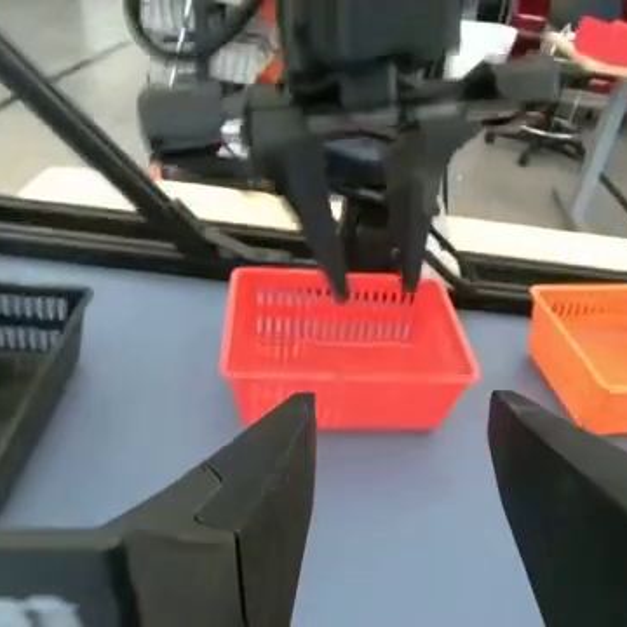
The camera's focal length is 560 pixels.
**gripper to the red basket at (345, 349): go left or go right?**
left

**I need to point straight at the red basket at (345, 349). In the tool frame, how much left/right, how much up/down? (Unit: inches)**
left 0.5, down 4.5

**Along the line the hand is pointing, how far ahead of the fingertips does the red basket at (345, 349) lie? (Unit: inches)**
11.2

